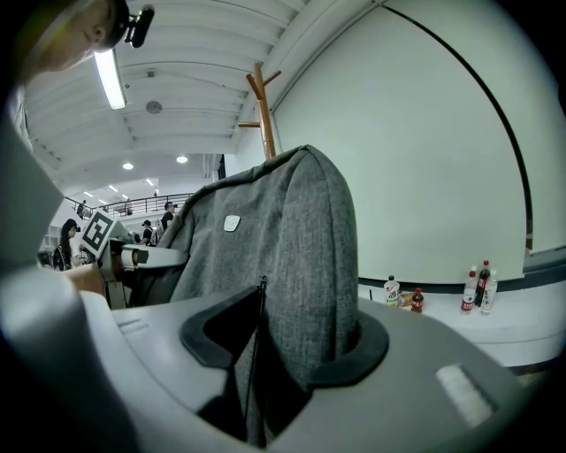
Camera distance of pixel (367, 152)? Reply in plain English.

About 28.7 inches.

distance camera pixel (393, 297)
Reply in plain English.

Pixel (393, 297) sits about 21.3 inches away.

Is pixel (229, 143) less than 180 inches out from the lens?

Yep

